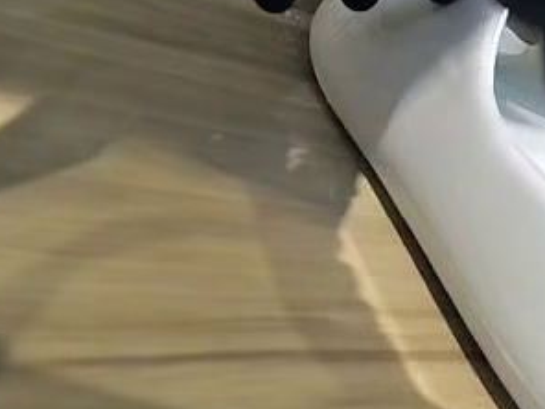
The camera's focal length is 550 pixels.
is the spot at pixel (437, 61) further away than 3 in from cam yes
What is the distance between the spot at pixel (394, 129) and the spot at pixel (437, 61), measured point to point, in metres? 0.024 m
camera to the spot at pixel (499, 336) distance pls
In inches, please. 4.8 in
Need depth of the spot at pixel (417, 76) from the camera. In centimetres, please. 16.6 cm
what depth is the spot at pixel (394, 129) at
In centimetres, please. 16.7 cm
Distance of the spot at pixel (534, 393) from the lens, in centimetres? 11.3 cm
